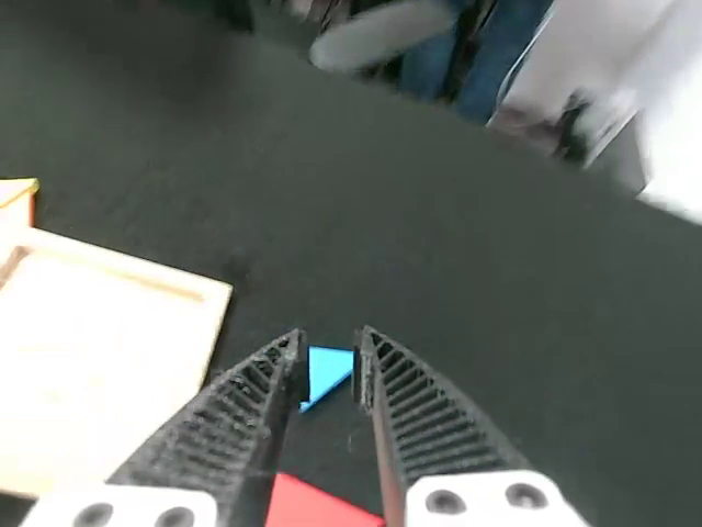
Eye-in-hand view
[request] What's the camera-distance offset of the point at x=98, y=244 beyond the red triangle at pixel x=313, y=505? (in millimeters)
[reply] 46
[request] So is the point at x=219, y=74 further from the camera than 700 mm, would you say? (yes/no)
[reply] No
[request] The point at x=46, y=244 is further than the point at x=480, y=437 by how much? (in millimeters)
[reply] 180
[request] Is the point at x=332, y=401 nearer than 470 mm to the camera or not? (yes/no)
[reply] Yes
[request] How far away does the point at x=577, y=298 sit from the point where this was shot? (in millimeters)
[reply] 331
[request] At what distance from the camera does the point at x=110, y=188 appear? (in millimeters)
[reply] 298
